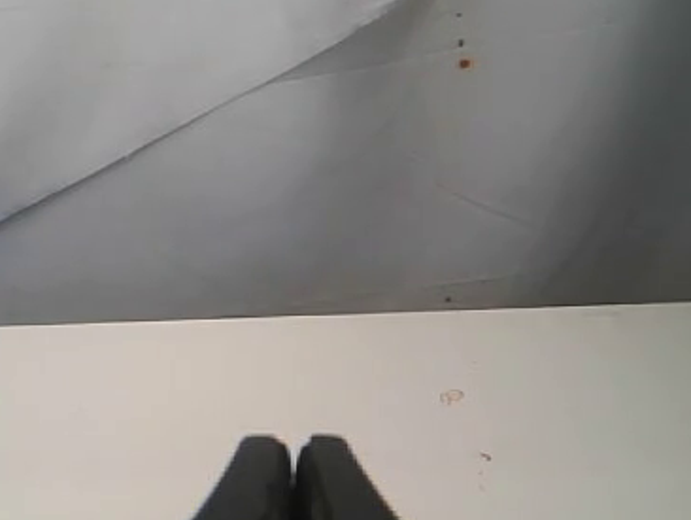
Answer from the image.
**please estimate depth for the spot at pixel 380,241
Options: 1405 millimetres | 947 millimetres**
947 millimetres

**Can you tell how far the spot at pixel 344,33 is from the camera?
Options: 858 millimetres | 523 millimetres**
858 millimetres

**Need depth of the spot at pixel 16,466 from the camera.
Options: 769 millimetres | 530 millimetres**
530 millimetres

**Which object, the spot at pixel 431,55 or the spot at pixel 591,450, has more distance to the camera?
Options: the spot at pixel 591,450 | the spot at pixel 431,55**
the spot at pixel 431,55

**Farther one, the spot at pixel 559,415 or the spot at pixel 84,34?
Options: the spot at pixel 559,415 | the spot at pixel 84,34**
the spot at pixel 84,34

